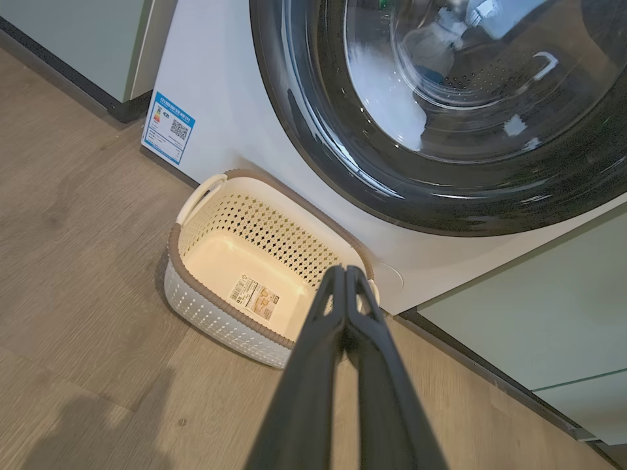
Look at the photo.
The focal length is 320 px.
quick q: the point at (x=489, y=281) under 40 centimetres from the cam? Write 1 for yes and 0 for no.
0
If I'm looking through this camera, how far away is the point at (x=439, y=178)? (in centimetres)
Roughly 41.4 centimetres.
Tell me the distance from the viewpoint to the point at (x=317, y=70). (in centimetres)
The depth is 37.5 centimetres.
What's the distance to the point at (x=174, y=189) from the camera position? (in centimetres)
Approximately 60.6 centimetres.
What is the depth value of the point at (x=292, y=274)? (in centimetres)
Its depth is about 62.1 centimetres.
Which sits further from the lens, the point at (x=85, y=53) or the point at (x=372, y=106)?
The point at (x=85, y=53) is the farther one.
